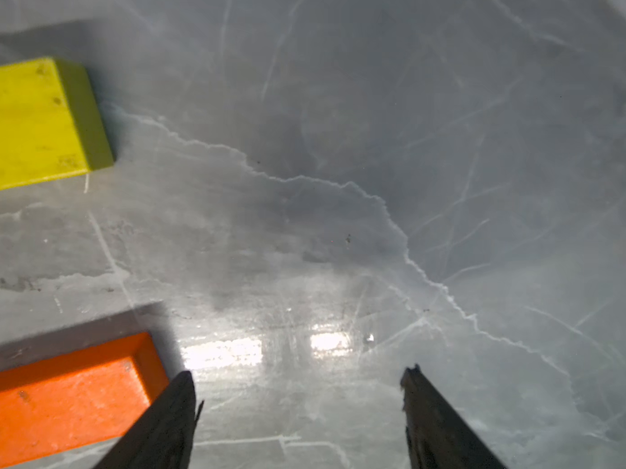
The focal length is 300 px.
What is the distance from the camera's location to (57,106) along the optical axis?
7.8 centimetres

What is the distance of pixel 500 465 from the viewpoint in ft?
0.215

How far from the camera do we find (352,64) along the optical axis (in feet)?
0.319

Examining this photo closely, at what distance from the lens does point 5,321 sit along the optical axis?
111 millimetres

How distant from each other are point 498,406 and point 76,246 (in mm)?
184

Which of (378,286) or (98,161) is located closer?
(98,161)

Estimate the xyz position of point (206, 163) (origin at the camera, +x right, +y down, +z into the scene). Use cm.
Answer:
(-3.7, -2.3, 10.1)

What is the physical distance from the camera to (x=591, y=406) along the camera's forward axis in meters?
0.149

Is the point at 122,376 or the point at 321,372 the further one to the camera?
the point at 321,372

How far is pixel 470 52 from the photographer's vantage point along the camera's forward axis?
0.100m

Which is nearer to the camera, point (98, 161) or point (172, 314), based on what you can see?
point (98, 161)

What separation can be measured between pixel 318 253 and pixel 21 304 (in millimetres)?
112

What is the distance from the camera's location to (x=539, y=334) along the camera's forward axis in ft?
0.443

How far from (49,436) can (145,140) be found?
106 mm

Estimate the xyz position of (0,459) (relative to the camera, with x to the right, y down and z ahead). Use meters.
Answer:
(-0.115, 0.077, 0.112)

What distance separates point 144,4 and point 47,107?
4.0 cm

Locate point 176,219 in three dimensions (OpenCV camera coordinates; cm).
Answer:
(-4.9, -0.5, 10.6)

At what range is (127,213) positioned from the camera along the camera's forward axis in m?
0.104

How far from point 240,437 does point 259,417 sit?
13 millimetres

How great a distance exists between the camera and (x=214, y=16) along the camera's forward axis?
0.292 feet

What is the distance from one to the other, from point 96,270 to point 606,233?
0.640 ft
